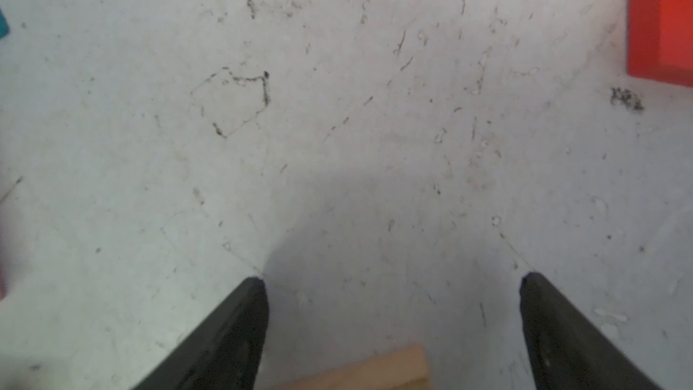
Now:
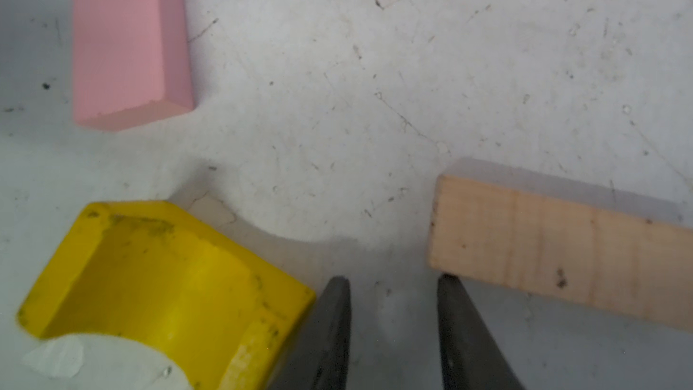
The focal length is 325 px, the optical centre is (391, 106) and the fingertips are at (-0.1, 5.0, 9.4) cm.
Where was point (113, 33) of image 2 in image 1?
out of view
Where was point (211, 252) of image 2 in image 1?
out of view
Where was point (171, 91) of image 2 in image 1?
out of view
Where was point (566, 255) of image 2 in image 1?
out of view
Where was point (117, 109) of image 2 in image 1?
out of view
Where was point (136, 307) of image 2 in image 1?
out of view
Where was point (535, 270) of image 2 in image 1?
out of view
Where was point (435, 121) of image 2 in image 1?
[293, 267]
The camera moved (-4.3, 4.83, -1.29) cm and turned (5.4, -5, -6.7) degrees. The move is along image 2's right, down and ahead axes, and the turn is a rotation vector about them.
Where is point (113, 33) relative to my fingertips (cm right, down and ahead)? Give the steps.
Match in image 1: out of view, so can't triangulate
Estimated depth ≈ 10.5 cm
Right of the camera ≈ -9.0 cm
Down from the camera ≈ -2.2 cm
Offset = (right, down, depth) − fingertips = (-9.0, -2.2, 10.5) − (-0.1, 5.0, 9.4) = (-8.9, -7.2, 1.1) cm
Between the fingers? no
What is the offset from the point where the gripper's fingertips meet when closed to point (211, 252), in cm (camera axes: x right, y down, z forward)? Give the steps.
Match in image 1: out of view, so can't triangulate
Estimated depth ≈ 9.0 cm
Right of the camera ≈ -5.0 cm
Down from the camera ≈ 3.8 cm
Offset = (right, down, depth) − fingertips = (-5.0, 3.8, 9.0) − (-0.1, 5.0, 9.4) = (-4.9, -1.2, -0.4) cm
Between the fingers? maybe
